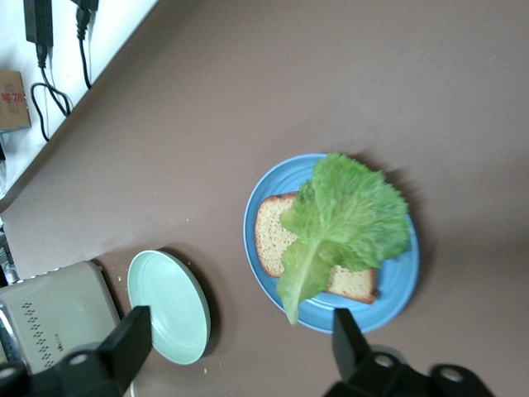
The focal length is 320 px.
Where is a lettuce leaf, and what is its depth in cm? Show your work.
Pixel: (345, 217)
Endpoints: (282, 258), (391, 185)
Apparent size = √((391 − 282)² + (258 − 185)²) = 131 px
Actual size ≈ 13.2 cm
Distance from the camera = focal length × actual size ÷ apparent size = 320 × 13.2 ÷ 131 = 32.2 cm
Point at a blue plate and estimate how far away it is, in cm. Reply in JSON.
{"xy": [397, 275], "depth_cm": 31.2}
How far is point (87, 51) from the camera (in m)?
0.56
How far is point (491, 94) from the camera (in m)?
0.26
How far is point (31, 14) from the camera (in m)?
0.60
